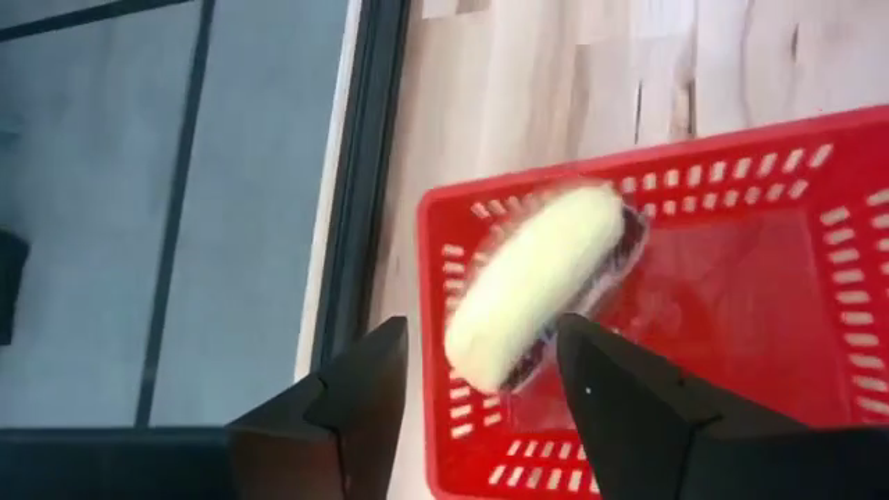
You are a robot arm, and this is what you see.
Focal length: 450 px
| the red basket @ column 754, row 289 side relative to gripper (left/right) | right |
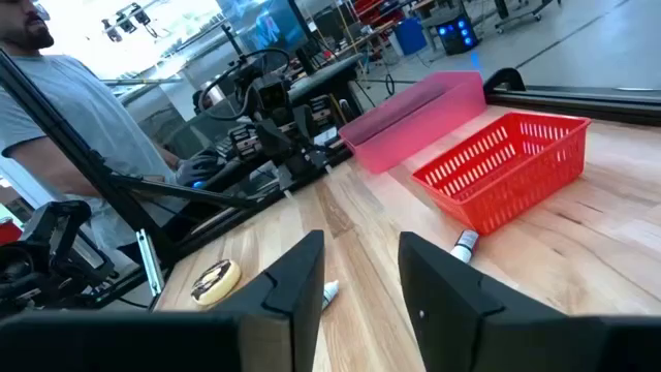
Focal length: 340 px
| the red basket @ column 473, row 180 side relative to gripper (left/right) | right |
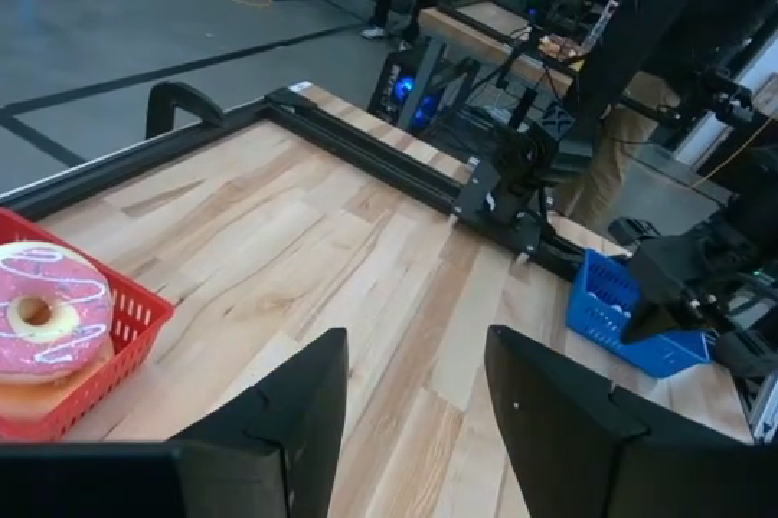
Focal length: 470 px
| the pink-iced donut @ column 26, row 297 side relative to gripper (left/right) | left |
